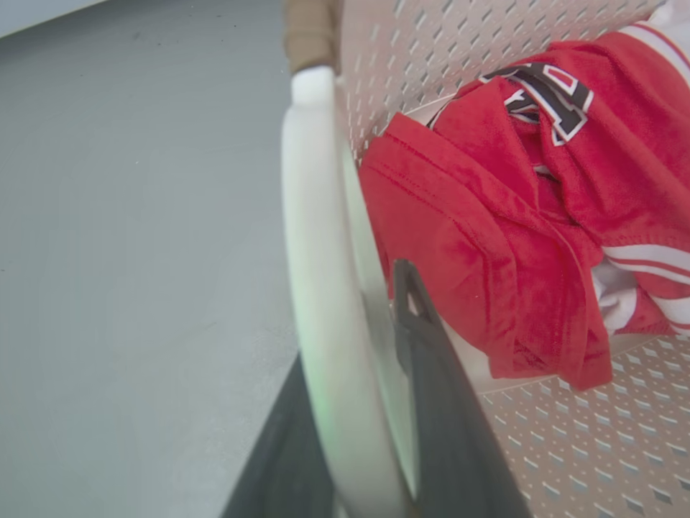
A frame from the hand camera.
Input: What's the camera's distance to pixel 128,23?
Output: 25.8 centimetres
Input: When you look at this photo, can you tell me which of the two, pixel 52,261 or pixel 527,193, is positioned farther away from the camera that took it?
Output: pixel 52,261
Input: depth of pixel 540,173
Output: 17.4 centimetres
Input: Can you see whether pixel 119,156 or pixel 526,135 is farther from the camera?
Output: pixel 119,156
Input: quick q: pixel 437,156 under 30 centimetres from the cam? Yes or no?
Output: yes
Input: How far is pixel 52,261 located from pixel 527,193?
Output: 31.6 centimetres
Input: Determine the distance from pixel 437,156 to pixel 526,135.
Output: 5.1 centimetres
